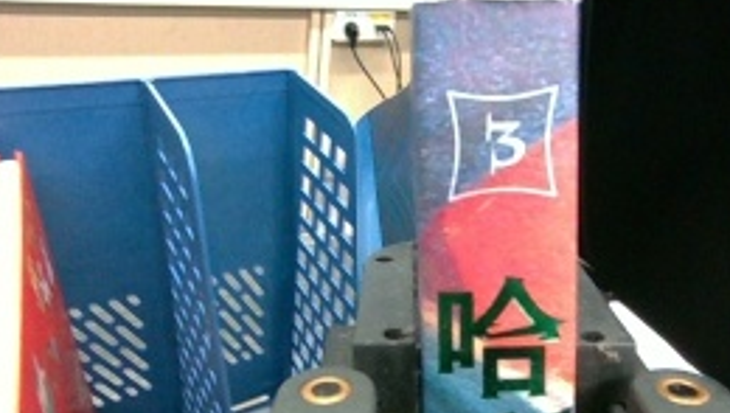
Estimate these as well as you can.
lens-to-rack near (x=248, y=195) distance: 389 mm
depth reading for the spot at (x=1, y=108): 300 mm
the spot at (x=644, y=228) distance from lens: 1375 mm
